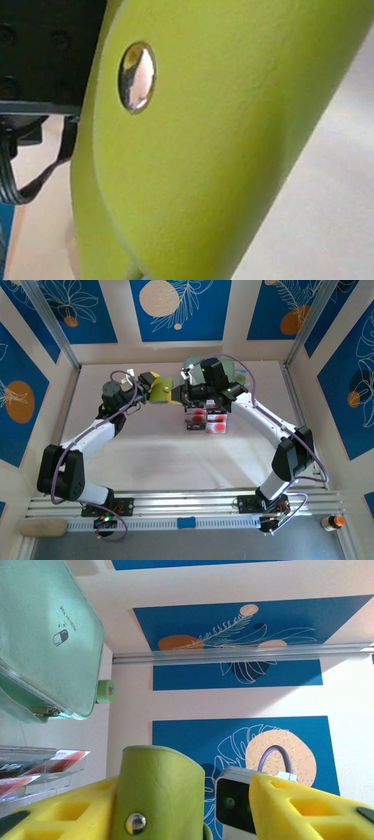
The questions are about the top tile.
- camera-to-card holder at 239,83 distance: 7.1 cm
- pixel 198,249 observed depth: 8.3 cm
- camera depth of pixel 26,62: 13.8 cm
- which farther pixel 30,273 or pixel 170,265: pixel 30,273
- closer to viewer pixel 99,261 vs pixel 210,60: pixel 210,60
- pixel 213,95 depth (from camera): 7.3 cm
